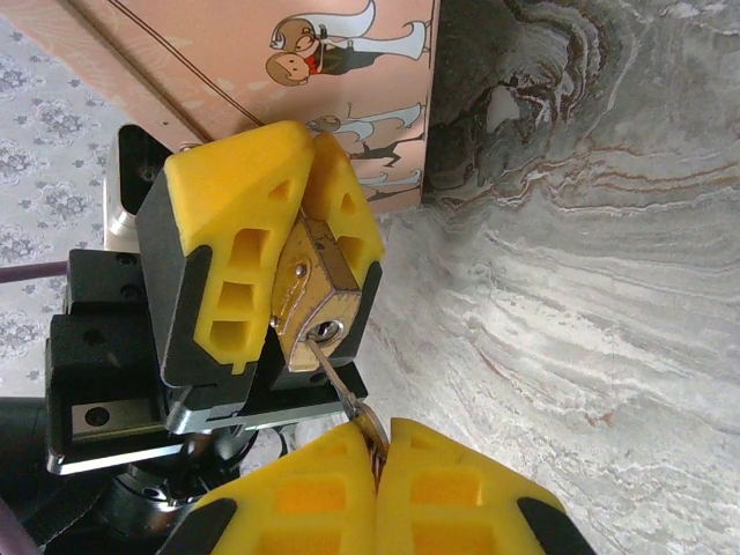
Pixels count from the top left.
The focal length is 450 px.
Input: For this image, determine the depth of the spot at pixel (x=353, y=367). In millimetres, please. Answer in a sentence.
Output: I'd say 170 millimeters.
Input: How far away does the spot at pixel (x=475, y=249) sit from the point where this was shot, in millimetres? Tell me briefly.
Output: 213 millimeters, roughly.
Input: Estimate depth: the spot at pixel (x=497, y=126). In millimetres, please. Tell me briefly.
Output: 192 millimeters from the camera.
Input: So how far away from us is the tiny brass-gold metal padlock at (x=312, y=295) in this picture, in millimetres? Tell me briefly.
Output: Approximately 102 millimeters.
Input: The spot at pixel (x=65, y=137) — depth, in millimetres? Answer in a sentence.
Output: It's about 628 millimeters away.
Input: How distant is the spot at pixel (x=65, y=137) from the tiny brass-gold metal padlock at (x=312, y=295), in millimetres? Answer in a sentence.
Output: The distance is about 701 millimeters.
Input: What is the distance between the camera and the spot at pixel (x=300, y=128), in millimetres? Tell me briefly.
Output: Estimated at 111 millimeters.
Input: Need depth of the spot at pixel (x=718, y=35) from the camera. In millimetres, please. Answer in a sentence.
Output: I'd estimate 111 millimeters.
